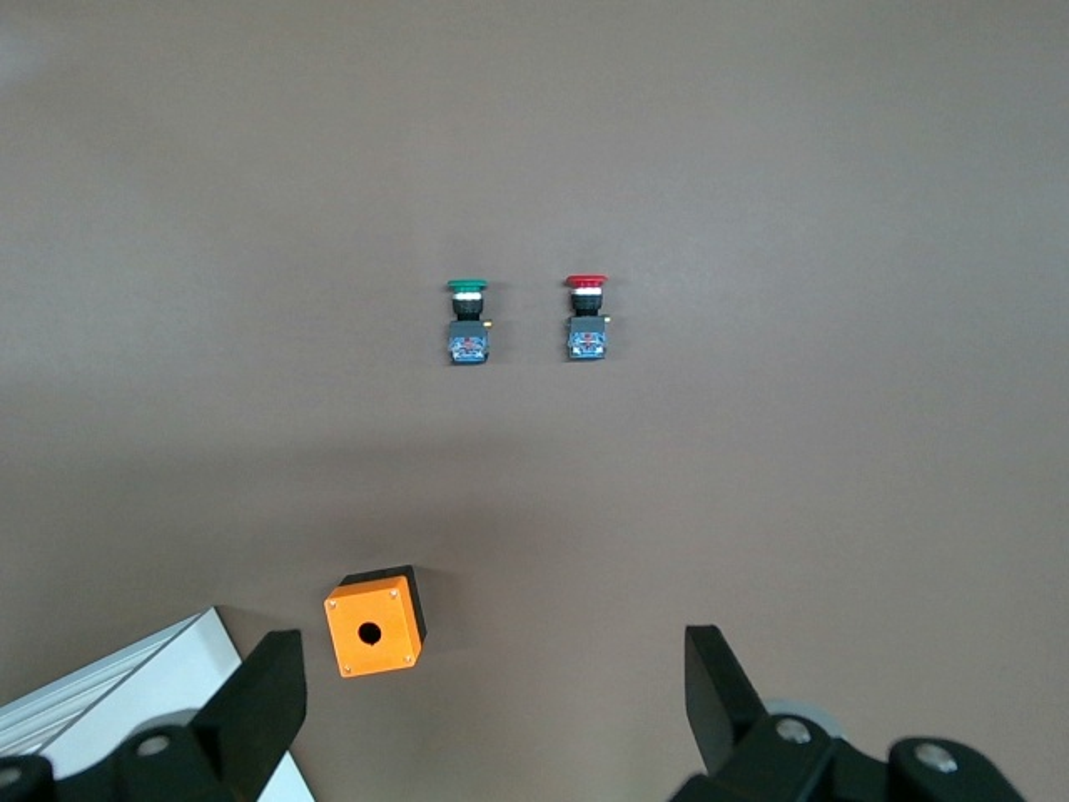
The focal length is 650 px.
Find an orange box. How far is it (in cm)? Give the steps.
Pixel: (376, 625)
Edges: (365, 573), (386, 670)
Apparent span = sqrt((386 - 365)^2 + (670 - 573)^2) = 99 px
Actual span: about 9.4 cm
Distance from the camera = focal length * actual span / apparent span = 650 * 9.4 / 99 = 61.7 cm
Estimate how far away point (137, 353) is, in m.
0.637
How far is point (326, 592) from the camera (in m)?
0.660
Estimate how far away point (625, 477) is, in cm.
64.3
